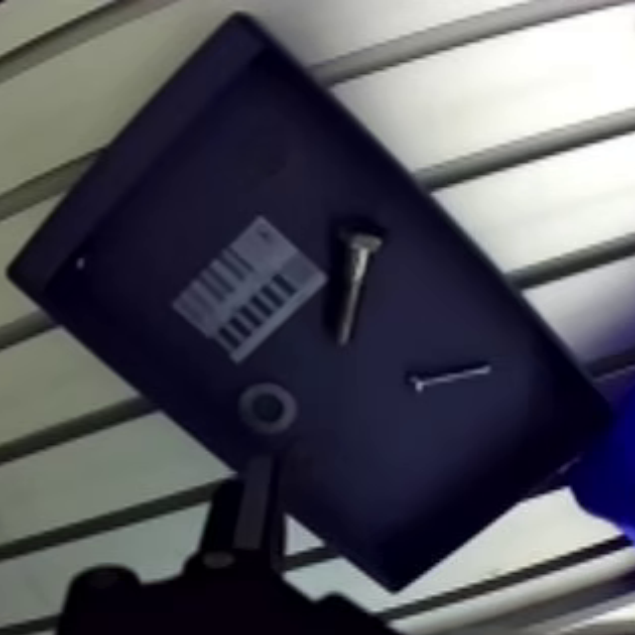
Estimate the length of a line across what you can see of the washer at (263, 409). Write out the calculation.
Physical size ≈ 2.4 cm
Opposite edges: (238, 409), (297, 409)
Size in the image = 297 − 238 = 59 px
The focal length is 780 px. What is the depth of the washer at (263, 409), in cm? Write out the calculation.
Depth = focal length × physical size ÷ size in the image = 780 × 2.4 ÷ 59 = 31.7 cm
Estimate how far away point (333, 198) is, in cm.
27.7
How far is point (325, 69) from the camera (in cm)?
26.8
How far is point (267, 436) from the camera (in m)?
0.32
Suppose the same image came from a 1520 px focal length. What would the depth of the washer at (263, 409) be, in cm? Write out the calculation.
Depth = focal length × physical size ÷ size in the image = 1520 × 2.4 ÷ 59 = 61.8 cm
